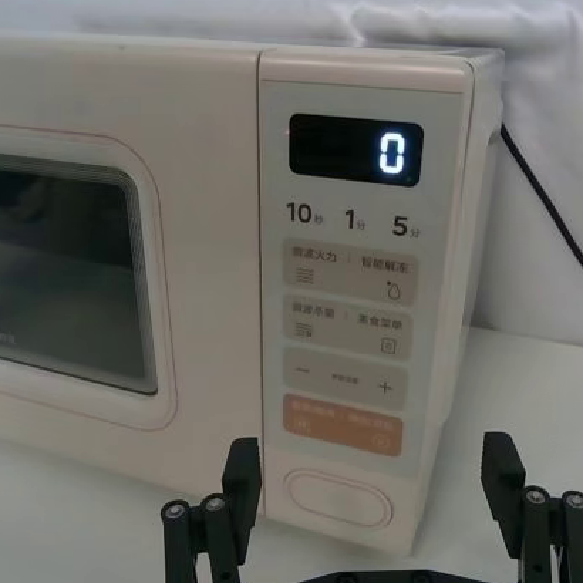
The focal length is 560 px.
Q: What is the length of the wide cream pill-shaped button at (339, 498) at its widest or tallest, whichever is longer?
(A) 3 cm (B) 2 cm (C) 9 cm (D) 6 cm
A: D
Q: depth of the wide cream pill-shaped button at (339, 498)
(A) 18 cm (B) 28 cm (C) 72 cm (D) 45 cm
A: B
